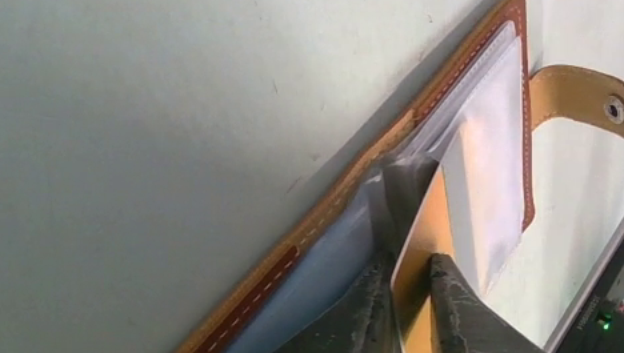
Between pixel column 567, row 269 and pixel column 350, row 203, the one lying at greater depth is pixel column 567, row 269.
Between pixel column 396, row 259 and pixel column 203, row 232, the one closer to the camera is pixel column 203, row 232.
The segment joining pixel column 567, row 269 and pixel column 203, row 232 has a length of 27.0 cm.
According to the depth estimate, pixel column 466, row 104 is 14.5 cm from the camera.
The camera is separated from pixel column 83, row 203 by 8.7 cm.
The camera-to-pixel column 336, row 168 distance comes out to 12.6 cm.
